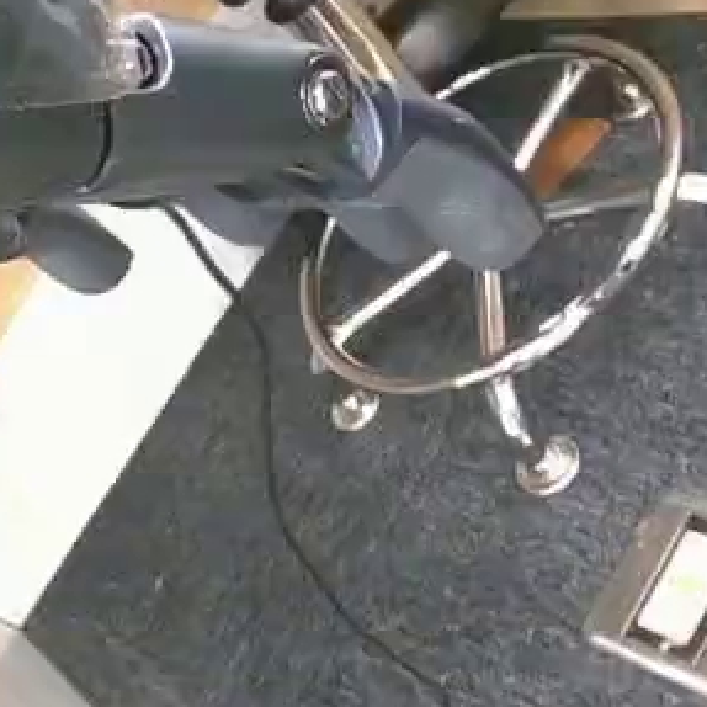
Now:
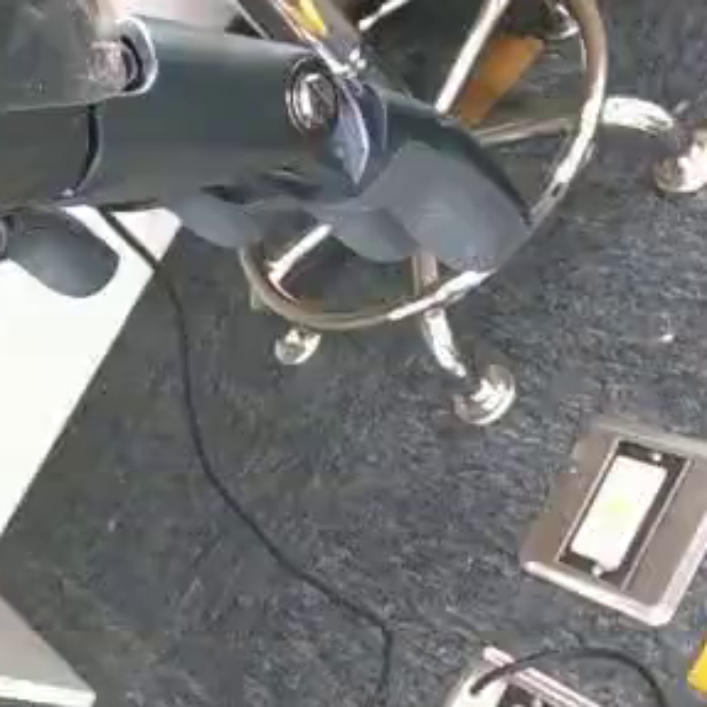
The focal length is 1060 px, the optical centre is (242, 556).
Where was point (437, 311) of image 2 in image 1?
[502, 379]
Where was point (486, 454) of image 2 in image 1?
[548, 524]
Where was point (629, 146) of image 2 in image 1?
[701, 223]
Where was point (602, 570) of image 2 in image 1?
[670, 645]
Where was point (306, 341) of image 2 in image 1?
[365, 406]
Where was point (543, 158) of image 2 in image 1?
[611, 233]
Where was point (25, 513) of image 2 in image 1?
[70, 569]
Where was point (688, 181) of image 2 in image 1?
out of view
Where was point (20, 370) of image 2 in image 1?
[73, 426]
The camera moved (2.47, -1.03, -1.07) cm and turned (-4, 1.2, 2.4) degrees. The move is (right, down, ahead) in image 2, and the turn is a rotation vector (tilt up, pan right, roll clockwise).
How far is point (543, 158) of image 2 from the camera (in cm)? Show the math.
Match in image 1: (611, 233)
Lens distortion: small
With the camera's turn undone = (611, 233) rotated by (4, -1.2, -2.4) degrees = (579, 138)
Disparity in x = 579 - 543 = 36 px
Pixels from centre = 579 - 242 = 337 px
Depth = (focal length * move right - pixels from centre * move ahead) / disparity = (1060 * 2.47 - 337 * (-1.07)) / 36 = (2618.2 - (-360.59)) / 36 = 2978.79 / 36 = 82.7 cm
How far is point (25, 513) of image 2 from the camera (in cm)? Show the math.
Match in image 1: (70, 569)
Lens distortion: small
With the camera's turn undone = (70, 569) rotated by (4, -1.2, -2.4) degrees = (46, 503)
Disparity in x = 46 - 25 = 21 px
Pixels from centre = 46 - 242 = -196 px
Depth = (focal length * move right - pixels from centre * move ahead) / disparity = (1060 * 2.47 - (-196) * (-1.07)) / 21 = (2618.2 - 209.72) / 21 = 2408.48 / 21 = 114.7 cm
